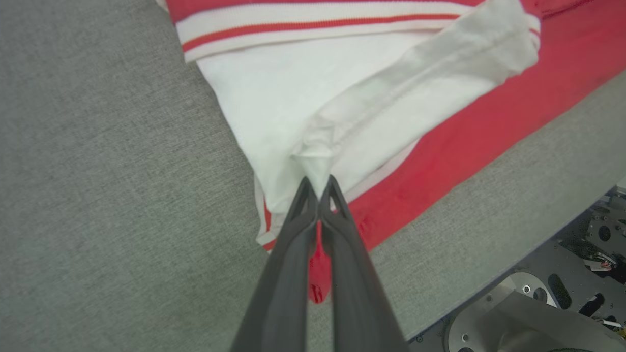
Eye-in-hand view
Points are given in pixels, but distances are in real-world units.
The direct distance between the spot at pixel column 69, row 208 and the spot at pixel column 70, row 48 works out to 8.4 centimetres.
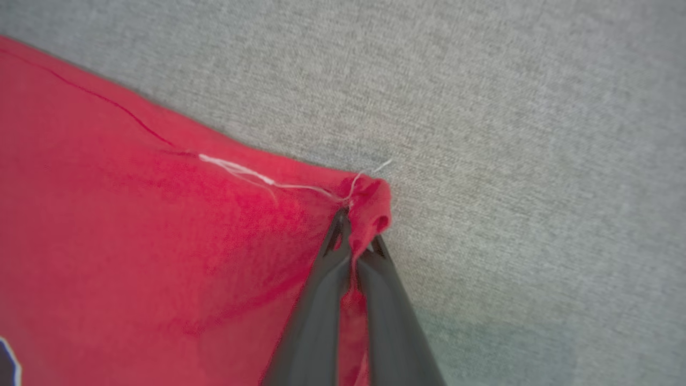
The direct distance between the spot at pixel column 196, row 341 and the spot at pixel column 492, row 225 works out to 12.1 centimetres.
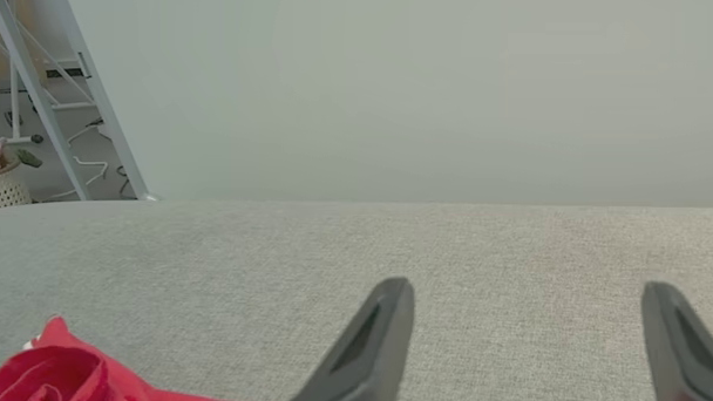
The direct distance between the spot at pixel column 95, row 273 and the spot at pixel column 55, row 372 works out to 20.9 centimetres.
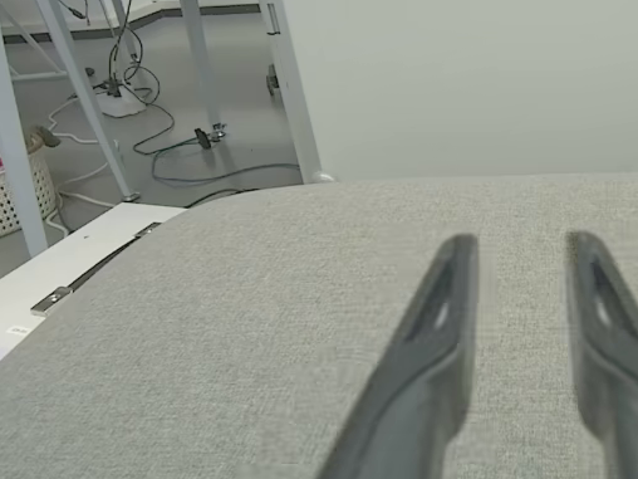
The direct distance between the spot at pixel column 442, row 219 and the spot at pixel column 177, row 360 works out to 18.6 centimetres.
